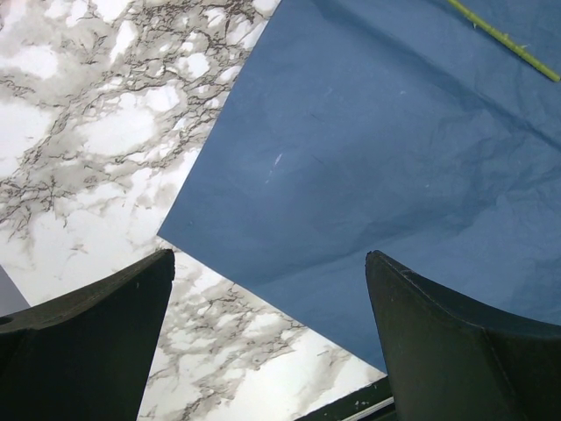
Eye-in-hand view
Farther one, the point at [500, 146] or the point at [87, 366]? Use a full sentence.
In terms of distance to the camera, between the point at [500, 146] and the point at [87, 366] the larger belongs to the point at [500, 146].
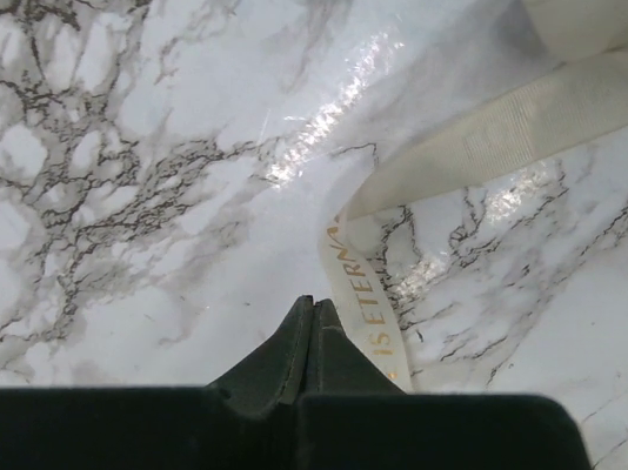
Farther one, the point at [93, 152] or the point at [218, 414]? Use a full sentence.
In terms of distance to the camera, between the point at [93, 152] and the point at [218, 414] the larger belongs to the point at [93, 152].
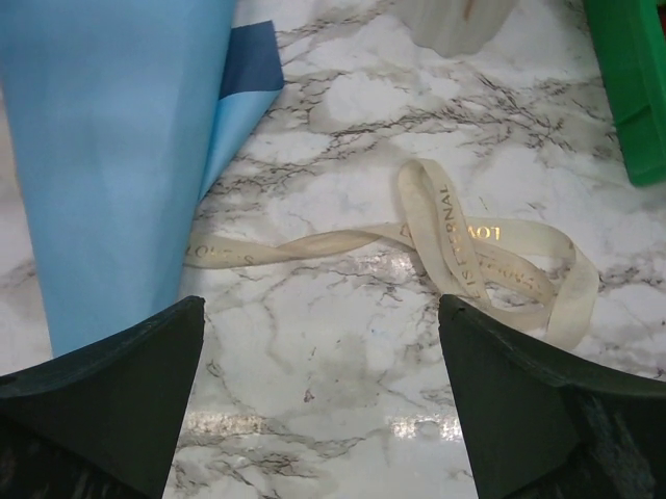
Farther one, the point at [142, 230] or the point at [169, 381]? Use a full sentence.
In terms of distance to the camera, between the point at [142, 230] and the point at [169, 381] the larger belongs to the point at [142, 230].
